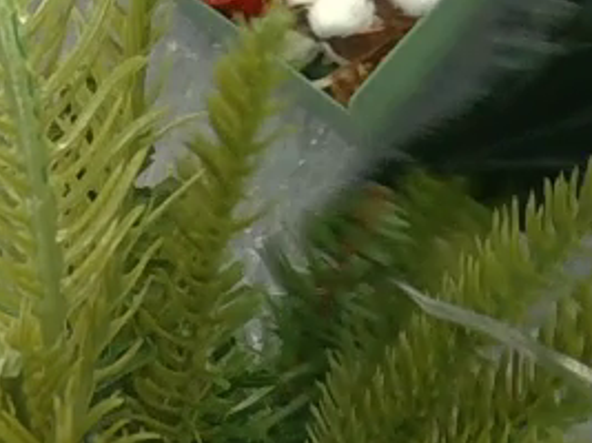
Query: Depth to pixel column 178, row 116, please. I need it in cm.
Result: 60.6
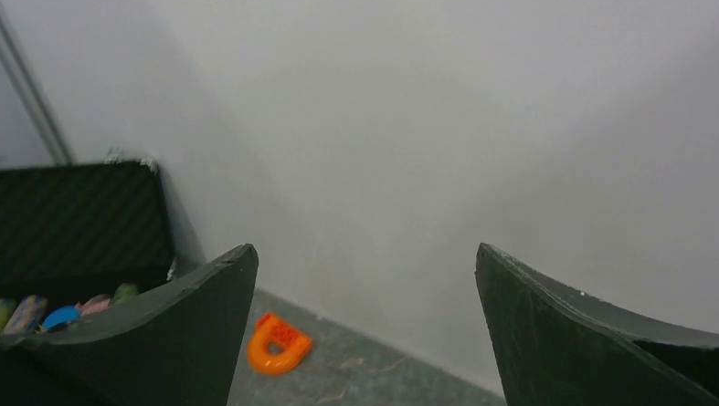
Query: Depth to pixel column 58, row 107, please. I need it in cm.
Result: 73.1
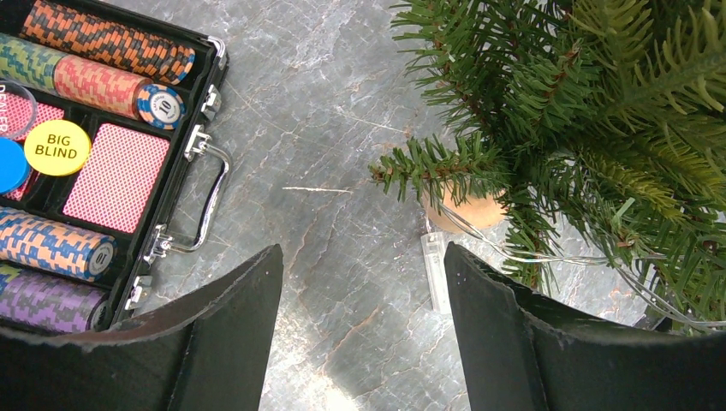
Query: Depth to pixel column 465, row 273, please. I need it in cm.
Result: 12.1
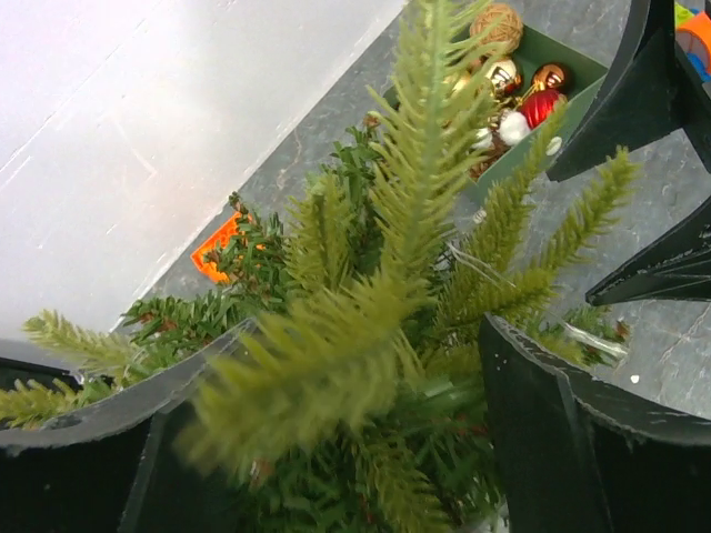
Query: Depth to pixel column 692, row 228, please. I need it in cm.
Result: 19.7
